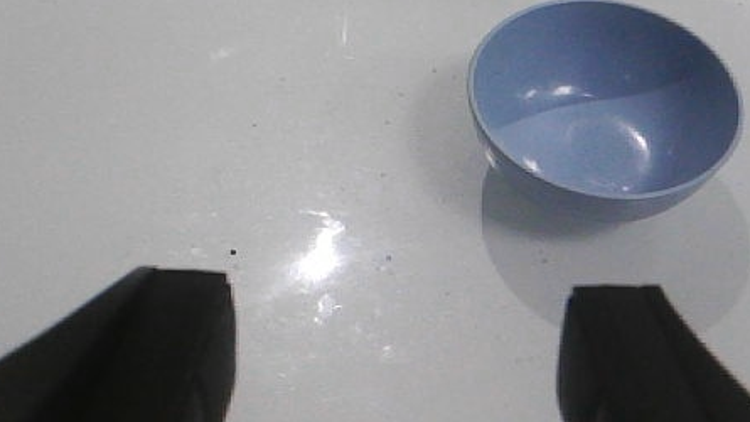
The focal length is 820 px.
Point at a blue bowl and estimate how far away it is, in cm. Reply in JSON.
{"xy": [605, 112], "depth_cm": 46.5}
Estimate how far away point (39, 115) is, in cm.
47.0
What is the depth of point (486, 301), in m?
0.398
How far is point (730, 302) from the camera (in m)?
0.399
